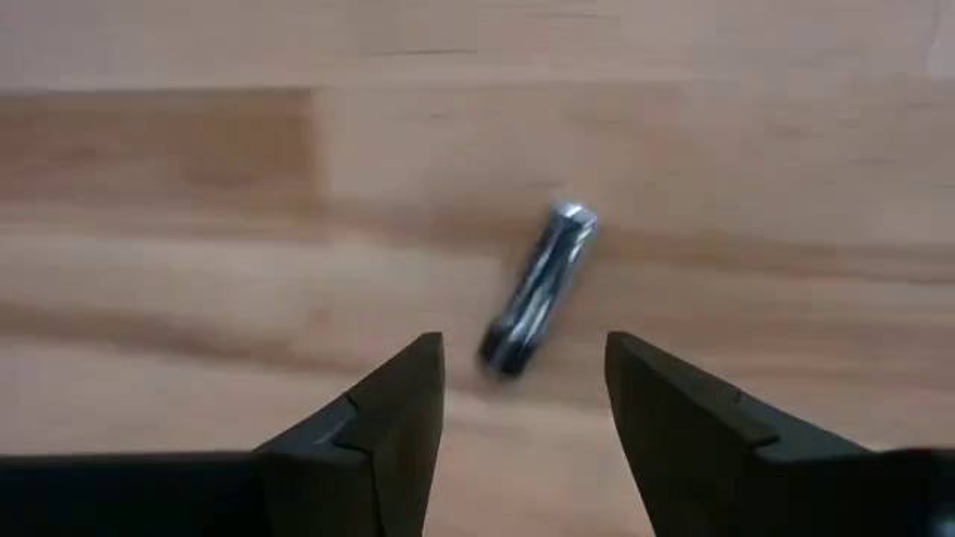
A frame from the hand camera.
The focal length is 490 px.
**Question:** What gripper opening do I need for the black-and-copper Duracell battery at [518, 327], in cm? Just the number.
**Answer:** 1.1

